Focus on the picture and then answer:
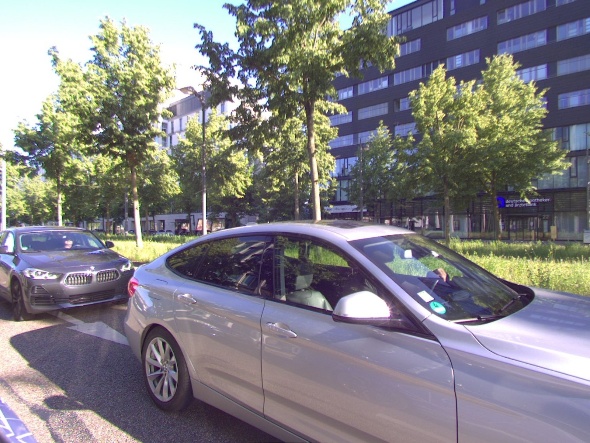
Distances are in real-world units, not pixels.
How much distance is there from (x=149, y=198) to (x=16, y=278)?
3261 cm

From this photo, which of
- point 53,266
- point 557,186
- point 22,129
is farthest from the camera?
point 557,186

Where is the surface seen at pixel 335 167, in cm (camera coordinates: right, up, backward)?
(301, 393, -2761)

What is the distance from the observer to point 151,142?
15.4 m

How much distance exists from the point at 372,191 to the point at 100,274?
28.2m

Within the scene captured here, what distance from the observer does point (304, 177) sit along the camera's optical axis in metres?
27.6

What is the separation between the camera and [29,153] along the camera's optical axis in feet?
70.7

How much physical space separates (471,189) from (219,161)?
19256 millimetres

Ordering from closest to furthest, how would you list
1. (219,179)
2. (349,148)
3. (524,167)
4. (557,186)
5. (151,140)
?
(151,140)
(524,167)
(219,179)
(557,186)
(349,148)

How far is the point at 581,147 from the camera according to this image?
35.5 m

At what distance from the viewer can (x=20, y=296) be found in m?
5.72

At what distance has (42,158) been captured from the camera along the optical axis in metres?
21.2

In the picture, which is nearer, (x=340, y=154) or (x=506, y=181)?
(x=506, y=181)

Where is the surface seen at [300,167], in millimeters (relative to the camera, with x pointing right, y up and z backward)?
(362, 3555, -25024)

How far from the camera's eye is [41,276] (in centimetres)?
578

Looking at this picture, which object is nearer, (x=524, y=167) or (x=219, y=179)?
(x=524, y=167)

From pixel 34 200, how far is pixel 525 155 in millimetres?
69710

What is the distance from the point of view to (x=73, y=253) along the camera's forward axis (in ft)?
21.2

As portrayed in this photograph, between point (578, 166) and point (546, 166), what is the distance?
11.3 meters

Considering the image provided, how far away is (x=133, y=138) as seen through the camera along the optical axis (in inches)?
606

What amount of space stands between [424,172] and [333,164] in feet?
31.6

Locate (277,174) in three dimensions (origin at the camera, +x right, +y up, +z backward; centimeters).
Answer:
(-133, 331, -2687)

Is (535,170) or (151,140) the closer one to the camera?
(151,140)
